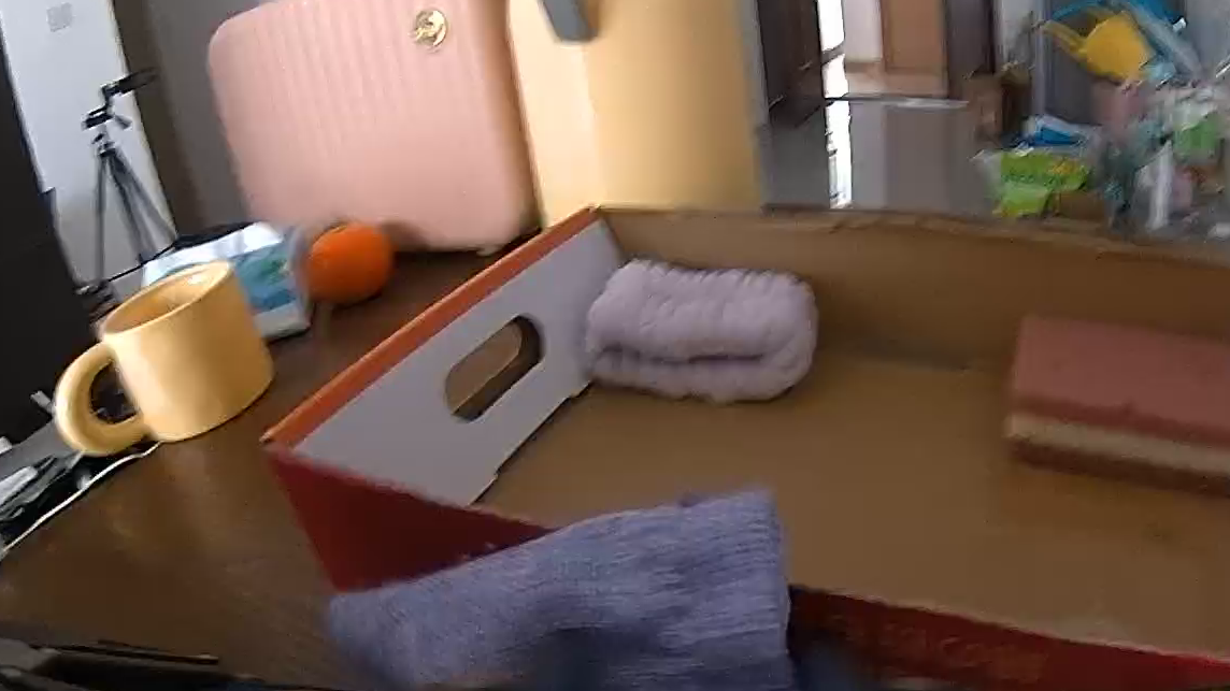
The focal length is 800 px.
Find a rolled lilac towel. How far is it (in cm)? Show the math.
Pixel: (703, 330)
Edge pixels: (586, 323), (816, 343)
Size in pixels = √((816 − 586)² + (343 − 323)²) = 231 px
Actual size ≈ 10.2 cm
Distance from the camera = focal length × actual size ÷ size in pixels = 800 × 10.2 ÷ 231 = 35.3 cm
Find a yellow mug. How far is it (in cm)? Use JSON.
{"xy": [176, 357], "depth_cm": 37.9}
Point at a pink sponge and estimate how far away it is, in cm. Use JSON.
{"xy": [1133, 405], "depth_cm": 26.8}
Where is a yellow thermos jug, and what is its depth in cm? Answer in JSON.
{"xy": [628, 8], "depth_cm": 37.3}
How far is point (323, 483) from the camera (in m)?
0.229
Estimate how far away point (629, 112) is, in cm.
40.5
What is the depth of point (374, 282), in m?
0.526
